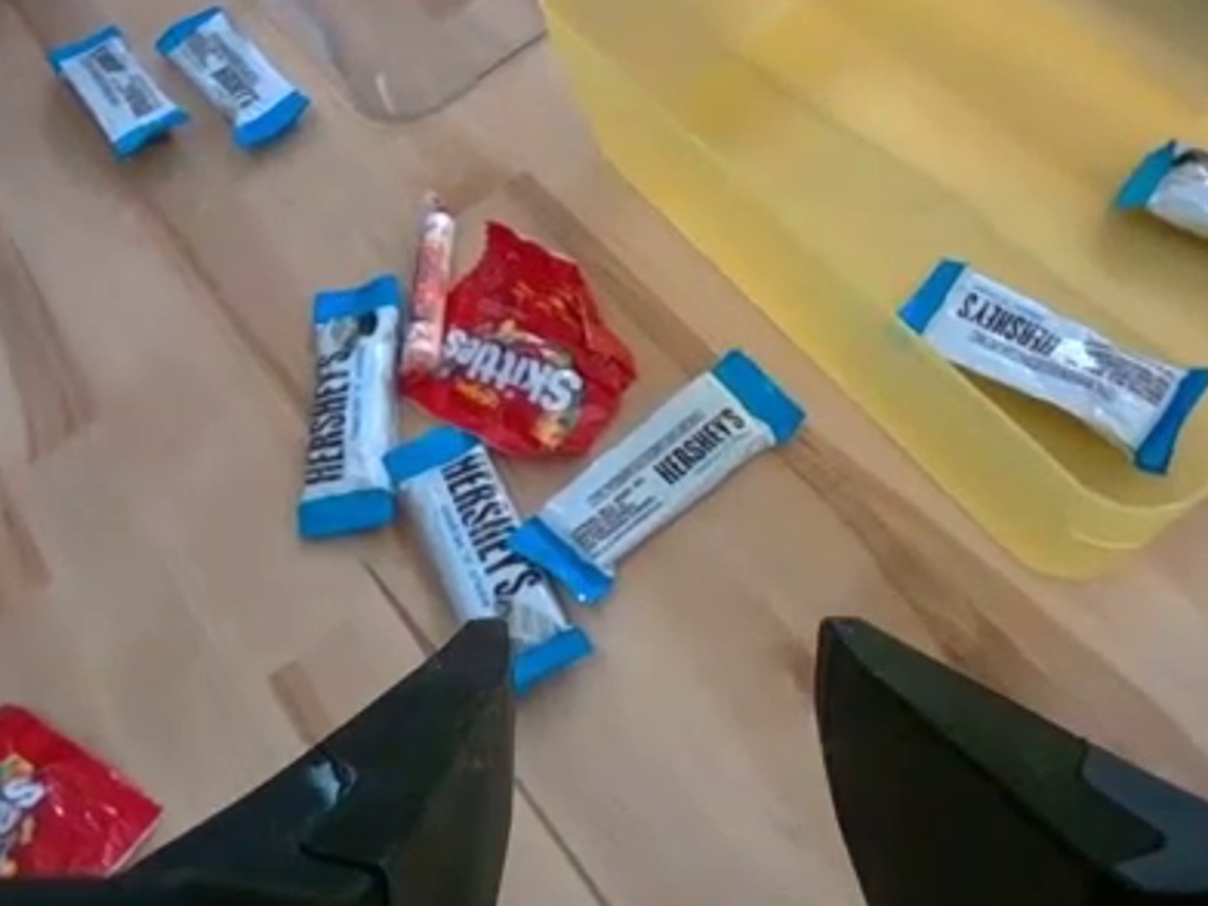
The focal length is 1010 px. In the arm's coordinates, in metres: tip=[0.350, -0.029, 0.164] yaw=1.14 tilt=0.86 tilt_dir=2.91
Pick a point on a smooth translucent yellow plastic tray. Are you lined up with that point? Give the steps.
Smooth translucent yellow plastic tray: at (879, 112)
Spot straight below the gripper: (776, 874)
Error right in the picture ≈ 0.057 m
Error up in the picture ≈ 0.259 m
Picture right, in the arm's axes = (cos(yaw), sin(yaw)) = (cos(1.14), sin(1.14)) = (0.418, 0.909)
Picture up, in the arm's axes = (-sin(yaw), cos(yaw)) = (-0.909, 0.418)
Move = error right * picture right + error up * picture up = 0.057 * (0.418, 0.909) + 0.259 * (-0.909, 0.418) = (-0.212, 0.160) m
Goal = tip + move = (0.350, -0.029) + (-0.212, 0.160) = (0.138, 0.131) m
Distance to move = sqrt((-0.212)^2 + 0.160^2) = 0.266 m
Lined up (within 0.02 m)? 0.266 >= 0.02, so no
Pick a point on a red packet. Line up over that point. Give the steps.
Red packet: at (528, 383)
Spot straight below the gripper: (776, 874)
Error right in the picture ≈ -0.068 m
Error up in the picture ≈ 0.149 m
Picture right, in the arm's axes = (cos(yaw), sin(yaw)) = (cos(1.14), sin(1.14)) = (0.418, 0.909)
Picture up, in the arm's axes = (-sin(yaw), cos(yaw)) = (-0.909, 0.418)
Move = error right * picture right + error up * picture up = -0.068 * (0.418, 0.909) + 0.149 * (-0.909, 0.418) = (-0.164, 0.000) m
Goal = tip + move = (0.350, -0.029) + (-0.164, 0.000) = (0.186, -0.029) m
Distance to move = sqrt((-0.164)^2 + 0.000^2) = 0.164 m
Lined up to begin with (within 0.02 m)? 0.164 >= 0.02, so no
